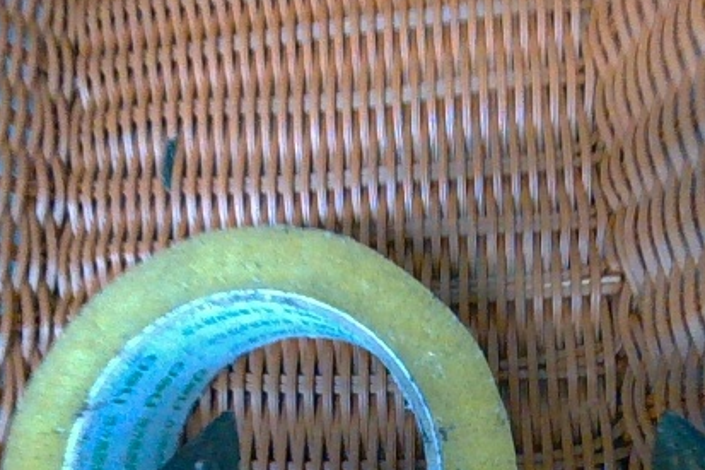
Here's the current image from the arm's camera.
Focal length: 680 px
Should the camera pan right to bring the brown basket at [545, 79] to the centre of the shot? yes
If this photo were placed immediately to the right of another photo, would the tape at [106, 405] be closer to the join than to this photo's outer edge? yes
